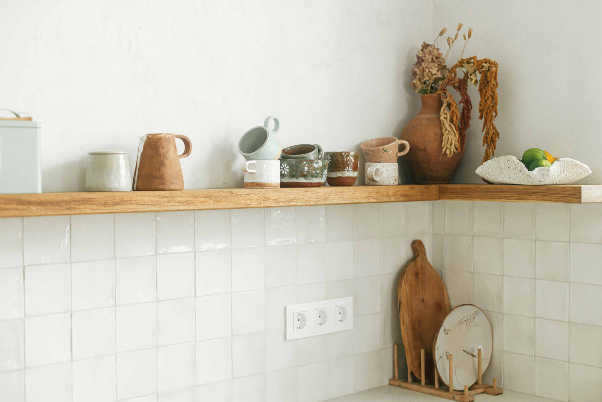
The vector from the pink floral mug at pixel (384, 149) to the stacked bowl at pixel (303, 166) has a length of 0.27 m.
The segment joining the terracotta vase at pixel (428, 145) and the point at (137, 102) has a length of 0.75 m.
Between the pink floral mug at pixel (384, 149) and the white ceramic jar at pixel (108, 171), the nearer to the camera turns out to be the white ceramic jar.
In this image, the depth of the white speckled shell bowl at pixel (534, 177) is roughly 1.93 m.
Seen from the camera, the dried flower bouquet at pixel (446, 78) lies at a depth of 2.16 m.
